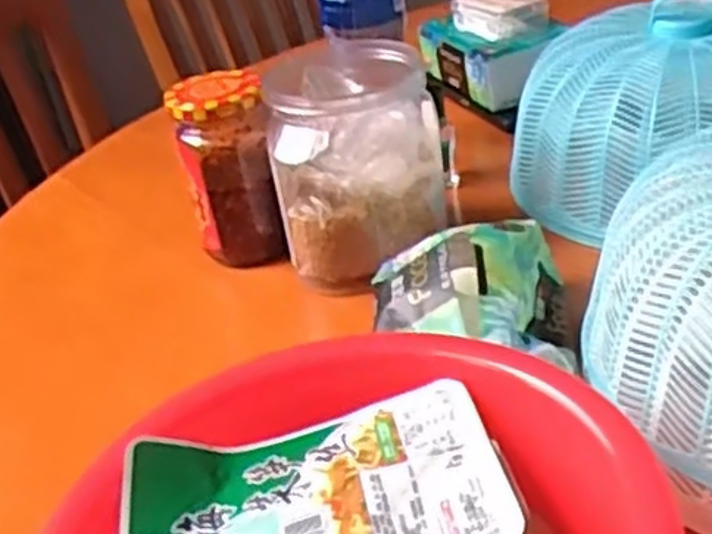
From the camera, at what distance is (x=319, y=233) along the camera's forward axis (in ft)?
1.97

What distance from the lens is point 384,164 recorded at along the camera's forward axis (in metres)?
0.59

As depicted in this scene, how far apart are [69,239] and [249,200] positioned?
189 millimetres

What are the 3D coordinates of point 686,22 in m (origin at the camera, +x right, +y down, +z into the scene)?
(0.224, -0.166, 0.635)

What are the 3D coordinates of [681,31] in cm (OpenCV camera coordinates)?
(22.0, -15.9, 63.2)

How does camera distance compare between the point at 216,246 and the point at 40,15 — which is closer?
the point at 216,246

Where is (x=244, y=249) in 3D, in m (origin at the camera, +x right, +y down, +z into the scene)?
(-0.077, -0.012, 0.664)

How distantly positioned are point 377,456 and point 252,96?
305 mm

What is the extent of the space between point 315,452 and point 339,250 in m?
0.21

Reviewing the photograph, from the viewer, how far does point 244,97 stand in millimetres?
623

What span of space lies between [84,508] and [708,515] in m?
0.26

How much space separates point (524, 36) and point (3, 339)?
48.5cm

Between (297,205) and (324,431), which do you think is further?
(297,205)

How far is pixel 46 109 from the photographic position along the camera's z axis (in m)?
1.17

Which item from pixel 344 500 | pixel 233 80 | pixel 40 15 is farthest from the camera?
pixel 40 15

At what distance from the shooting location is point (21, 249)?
736 millimetres

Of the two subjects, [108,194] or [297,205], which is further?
[108,194]

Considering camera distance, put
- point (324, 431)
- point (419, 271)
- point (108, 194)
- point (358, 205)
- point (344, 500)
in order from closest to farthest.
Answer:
point (344, 500)
point (324, 431)
point (419, 271)
point (358, 205)
point (108, 194)

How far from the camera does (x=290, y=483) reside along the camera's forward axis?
1.297ft

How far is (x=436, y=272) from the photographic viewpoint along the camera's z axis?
19.87 inches

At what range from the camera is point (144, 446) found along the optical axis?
0.41 metres

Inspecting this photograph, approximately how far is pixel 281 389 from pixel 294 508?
79mm

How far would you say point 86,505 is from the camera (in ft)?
1.27
